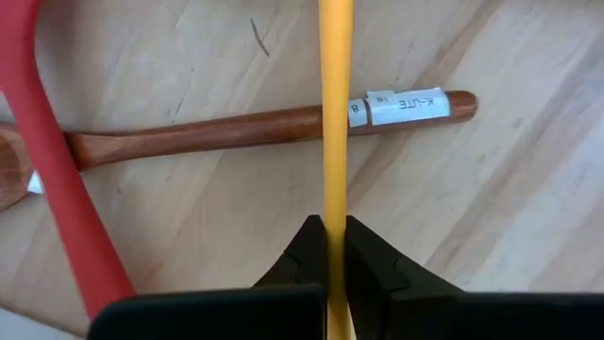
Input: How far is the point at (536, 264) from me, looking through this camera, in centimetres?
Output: Maybe 12.5cm.
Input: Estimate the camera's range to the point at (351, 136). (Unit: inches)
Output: 4.3in, roughly.
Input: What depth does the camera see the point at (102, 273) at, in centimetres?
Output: Roughly 9.2cm.
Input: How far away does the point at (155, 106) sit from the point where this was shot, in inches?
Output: Somewhere near 4.2in.
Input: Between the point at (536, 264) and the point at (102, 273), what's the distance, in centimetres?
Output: I'd say 16.2cm.
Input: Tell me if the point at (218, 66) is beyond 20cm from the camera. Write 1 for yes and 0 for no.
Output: 0
